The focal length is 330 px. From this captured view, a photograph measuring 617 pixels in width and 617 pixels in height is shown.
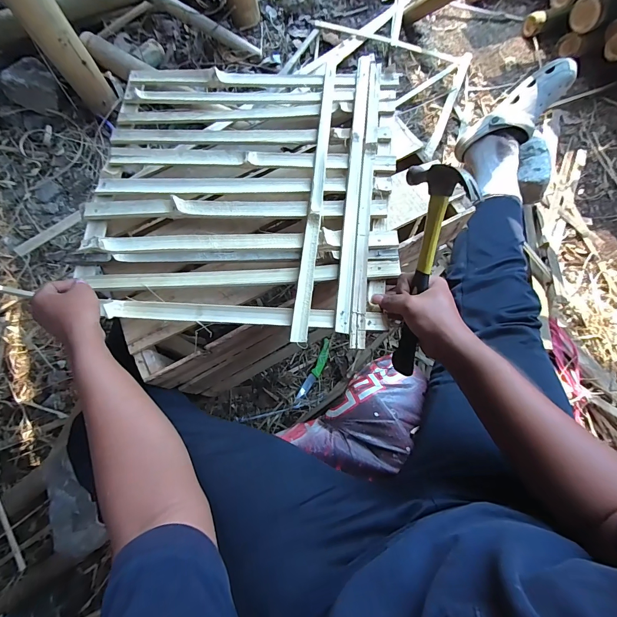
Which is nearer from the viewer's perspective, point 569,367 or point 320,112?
point 320,112

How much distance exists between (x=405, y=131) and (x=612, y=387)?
0.750 metres

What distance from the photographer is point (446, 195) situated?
0.390 metres

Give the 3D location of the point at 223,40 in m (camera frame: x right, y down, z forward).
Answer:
(-0.275, -0.856, 1.040)

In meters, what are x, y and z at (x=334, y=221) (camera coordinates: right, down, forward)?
(0.038, -0.133, 0.502)

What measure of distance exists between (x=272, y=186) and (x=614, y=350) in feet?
2.924

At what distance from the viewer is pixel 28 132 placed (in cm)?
95.7

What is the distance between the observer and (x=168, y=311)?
0.482 metres

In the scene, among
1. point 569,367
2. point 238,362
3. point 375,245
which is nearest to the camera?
point 375,245

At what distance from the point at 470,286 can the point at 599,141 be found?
33.29 inches

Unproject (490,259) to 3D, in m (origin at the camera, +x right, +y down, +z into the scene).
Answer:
(0.354, -0.095, 0.656)

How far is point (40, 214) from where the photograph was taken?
919 millimetres

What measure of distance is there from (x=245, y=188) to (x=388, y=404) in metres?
0.443

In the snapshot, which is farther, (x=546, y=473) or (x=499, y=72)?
(x=499, y=72)

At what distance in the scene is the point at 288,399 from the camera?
0.796 metres

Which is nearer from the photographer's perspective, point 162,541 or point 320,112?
point 162,541

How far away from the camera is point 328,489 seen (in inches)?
17.10

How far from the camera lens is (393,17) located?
110.3cm

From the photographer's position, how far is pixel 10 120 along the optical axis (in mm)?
979

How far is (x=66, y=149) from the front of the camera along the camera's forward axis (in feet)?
3.115

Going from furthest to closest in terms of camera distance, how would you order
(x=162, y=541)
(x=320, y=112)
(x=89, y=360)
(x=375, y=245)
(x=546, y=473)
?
(x=320, y=112)
(x=375, y=245)
(x=89, y=360)
(x=546, y=473)
(x=162, y=541)

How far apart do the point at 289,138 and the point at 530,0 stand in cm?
121.3

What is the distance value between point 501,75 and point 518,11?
0.285 metres
